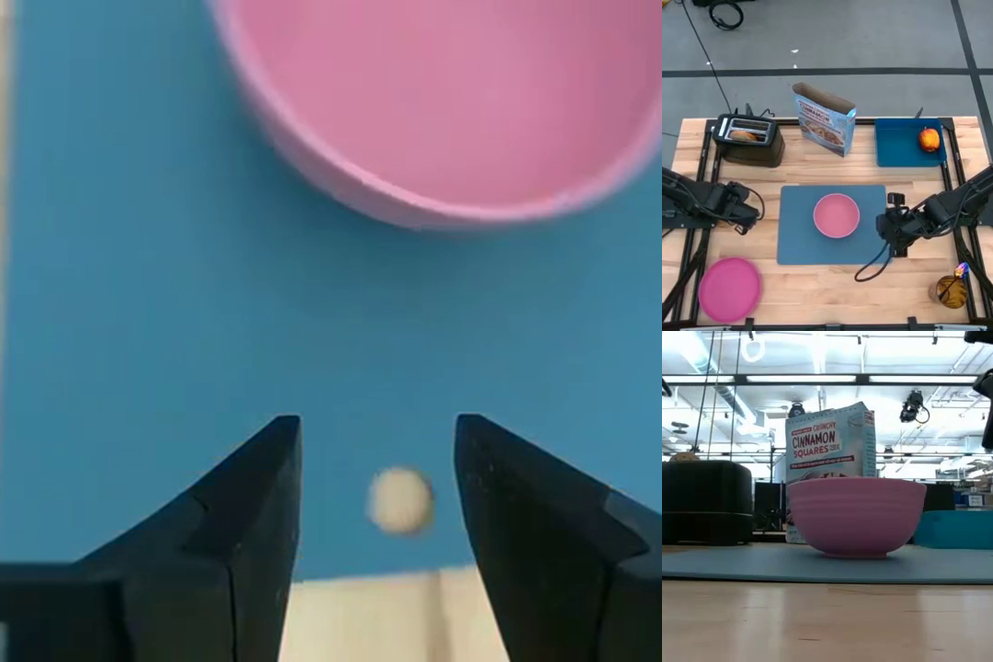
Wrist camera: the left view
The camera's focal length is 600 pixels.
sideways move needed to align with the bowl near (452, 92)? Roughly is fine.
0.04 m right
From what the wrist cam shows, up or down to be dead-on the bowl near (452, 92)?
up
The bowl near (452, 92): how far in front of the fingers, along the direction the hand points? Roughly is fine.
0.16 m
